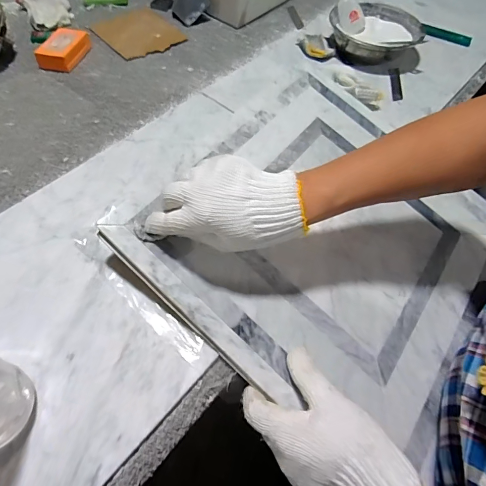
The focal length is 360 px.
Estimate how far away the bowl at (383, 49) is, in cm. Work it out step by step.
Opposite edges: (332, 33), (425, 33)
Physical size ≈ 17.3 cm
Apparent size = 425 - 332 = 93 px
Distance from the camera = focal length * physical size / apparent size = 360 * 17.3 / 93 = 67.0 cm
